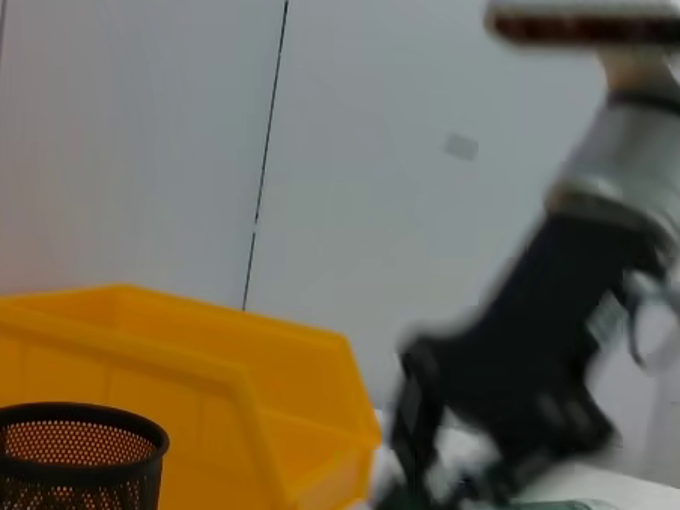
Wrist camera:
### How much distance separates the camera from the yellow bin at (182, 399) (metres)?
about 0.484 m

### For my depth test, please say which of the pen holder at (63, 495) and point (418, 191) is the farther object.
point (418, 191)

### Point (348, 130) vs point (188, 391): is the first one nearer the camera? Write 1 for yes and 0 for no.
0

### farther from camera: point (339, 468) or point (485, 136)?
point (485, 136)

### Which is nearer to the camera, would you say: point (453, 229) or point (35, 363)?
point (35, 363)

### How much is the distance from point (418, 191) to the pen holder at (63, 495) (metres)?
about 0.601 m

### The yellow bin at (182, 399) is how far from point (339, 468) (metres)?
about 0.103 m

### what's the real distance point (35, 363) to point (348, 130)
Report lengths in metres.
about 0.465 m

